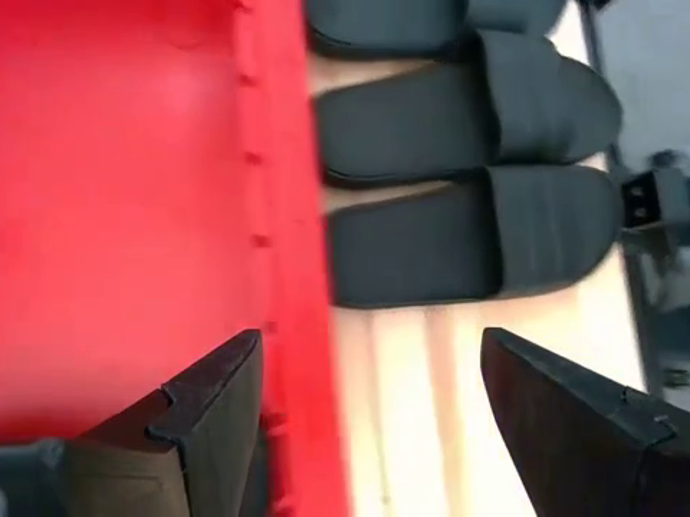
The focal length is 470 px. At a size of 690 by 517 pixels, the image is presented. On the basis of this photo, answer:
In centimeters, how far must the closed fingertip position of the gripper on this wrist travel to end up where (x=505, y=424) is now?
3.3

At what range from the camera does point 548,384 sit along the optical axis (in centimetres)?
7.9

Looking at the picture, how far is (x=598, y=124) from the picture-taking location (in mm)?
390

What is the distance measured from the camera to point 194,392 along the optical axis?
7.2 centimetres

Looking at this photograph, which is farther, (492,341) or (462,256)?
(462,256)

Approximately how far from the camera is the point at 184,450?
0.197 ft

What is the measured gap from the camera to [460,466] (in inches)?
14.24

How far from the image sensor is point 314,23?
384 millimetres

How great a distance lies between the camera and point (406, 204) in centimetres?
36.1

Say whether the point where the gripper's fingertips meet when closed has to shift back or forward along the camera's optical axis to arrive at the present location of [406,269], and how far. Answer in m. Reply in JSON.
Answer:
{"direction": "forward", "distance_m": 0.242}

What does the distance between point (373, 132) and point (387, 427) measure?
0.227m

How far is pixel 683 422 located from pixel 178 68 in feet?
1.312

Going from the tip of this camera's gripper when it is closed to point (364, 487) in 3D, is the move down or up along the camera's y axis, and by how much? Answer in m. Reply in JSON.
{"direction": "down", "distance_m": 0.152}

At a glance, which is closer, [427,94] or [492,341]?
[492,341]

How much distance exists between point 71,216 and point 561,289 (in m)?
0.377

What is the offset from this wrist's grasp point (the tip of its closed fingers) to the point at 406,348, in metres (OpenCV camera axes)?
(0.041, 0.051, 0.261)

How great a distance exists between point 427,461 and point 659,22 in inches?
65.11

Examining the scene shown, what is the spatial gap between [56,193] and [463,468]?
0.375 meters

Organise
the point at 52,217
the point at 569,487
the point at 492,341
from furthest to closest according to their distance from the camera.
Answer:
the point at 52,217
the point at 492,341
the point at 569,487

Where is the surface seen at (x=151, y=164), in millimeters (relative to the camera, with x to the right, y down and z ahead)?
(-150, -73, 356)

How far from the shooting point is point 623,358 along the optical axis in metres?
0.396

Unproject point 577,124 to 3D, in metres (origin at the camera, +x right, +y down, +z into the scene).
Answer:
(0.187, -0.108, 0.379)

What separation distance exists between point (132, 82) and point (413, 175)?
9.23 inches

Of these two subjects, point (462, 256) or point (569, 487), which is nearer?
point (569, 487)

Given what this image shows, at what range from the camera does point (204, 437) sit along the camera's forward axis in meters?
0.067

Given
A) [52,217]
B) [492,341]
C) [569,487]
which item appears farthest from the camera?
[52,217]

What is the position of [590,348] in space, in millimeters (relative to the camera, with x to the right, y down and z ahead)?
(205, 75, 393)
